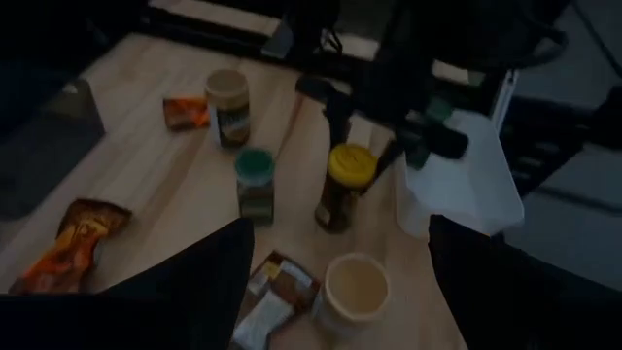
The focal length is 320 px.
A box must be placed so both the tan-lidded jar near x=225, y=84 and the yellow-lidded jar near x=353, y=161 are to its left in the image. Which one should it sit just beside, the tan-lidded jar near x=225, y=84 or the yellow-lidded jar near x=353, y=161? the yellow-lidded jar
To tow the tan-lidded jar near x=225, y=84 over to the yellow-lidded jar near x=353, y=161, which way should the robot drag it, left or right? right
